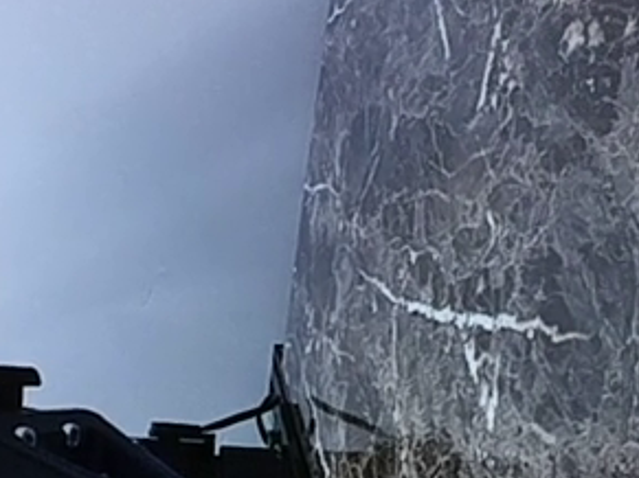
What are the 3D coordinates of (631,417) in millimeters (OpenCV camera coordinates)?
(82, 45, 182)

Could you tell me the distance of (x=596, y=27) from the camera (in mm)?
221

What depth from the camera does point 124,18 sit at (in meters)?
0.704

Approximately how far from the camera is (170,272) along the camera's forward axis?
771mm

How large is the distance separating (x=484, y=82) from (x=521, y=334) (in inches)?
4.43

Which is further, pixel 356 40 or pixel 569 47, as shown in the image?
pixel 356 40

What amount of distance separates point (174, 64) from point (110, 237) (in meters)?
0.187

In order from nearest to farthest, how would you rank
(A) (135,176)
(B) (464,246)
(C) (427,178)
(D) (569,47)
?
(D) (569,47)
(B) (464,246)
(C) (427,178)
(A) (135,176)

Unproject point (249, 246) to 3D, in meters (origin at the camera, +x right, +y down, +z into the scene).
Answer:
(-0.072, 0.008, 0.775)

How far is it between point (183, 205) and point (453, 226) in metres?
0.468

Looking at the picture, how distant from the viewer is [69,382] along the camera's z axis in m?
0.784

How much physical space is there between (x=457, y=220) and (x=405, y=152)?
9.9cm

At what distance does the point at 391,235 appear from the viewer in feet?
1.400

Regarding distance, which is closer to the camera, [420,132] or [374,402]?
[420,132]

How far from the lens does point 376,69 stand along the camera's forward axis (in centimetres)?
49.1

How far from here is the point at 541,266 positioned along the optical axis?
24.4 cm

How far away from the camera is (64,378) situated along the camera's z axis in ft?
2.561

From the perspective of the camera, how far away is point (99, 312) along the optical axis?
2.526 feet

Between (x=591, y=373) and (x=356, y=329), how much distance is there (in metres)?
0.284

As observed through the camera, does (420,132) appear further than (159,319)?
No

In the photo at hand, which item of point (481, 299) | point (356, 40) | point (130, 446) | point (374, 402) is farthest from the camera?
point (356, 40)

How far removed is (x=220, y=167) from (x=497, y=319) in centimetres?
51.4

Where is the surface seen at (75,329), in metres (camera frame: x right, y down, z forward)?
(-0.260, 0.093, 0.771)
